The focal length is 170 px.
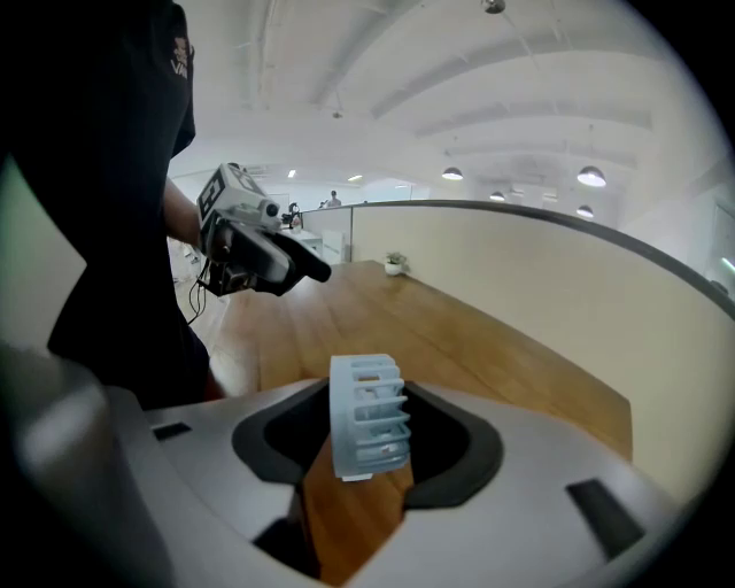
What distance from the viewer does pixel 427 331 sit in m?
0.340

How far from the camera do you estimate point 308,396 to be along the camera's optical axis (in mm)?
74

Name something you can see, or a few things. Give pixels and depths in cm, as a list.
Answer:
- fan [369, 414]: 7.5 cm

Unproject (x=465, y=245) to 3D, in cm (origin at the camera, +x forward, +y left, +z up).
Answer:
(43.0, -26.2, 13.5)

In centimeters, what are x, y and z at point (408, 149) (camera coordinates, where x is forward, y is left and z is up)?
(374.8, -101.2, 383.4)

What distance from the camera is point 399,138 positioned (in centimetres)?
353.0

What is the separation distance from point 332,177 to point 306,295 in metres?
5.562

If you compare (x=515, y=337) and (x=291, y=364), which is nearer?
(x=291, y=364)

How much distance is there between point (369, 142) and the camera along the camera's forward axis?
3539 mm

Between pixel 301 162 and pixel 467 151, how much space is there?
4347 mm

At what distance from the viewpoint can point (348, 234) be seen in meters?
1.080

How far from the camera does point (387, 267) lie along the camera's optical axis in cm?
63.3

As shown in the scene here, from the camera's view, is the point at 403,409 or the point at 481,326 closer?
the point at 403,409

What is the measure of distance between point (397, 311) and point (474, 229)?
29.6 centimetres

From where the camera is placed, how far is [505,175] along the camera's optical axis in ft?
11.992

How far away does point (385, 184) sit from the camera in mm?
4999

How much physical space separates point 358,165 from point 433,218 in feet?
15.050

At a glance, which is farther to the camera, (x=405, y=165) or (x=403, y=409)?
(x=405, y=165)
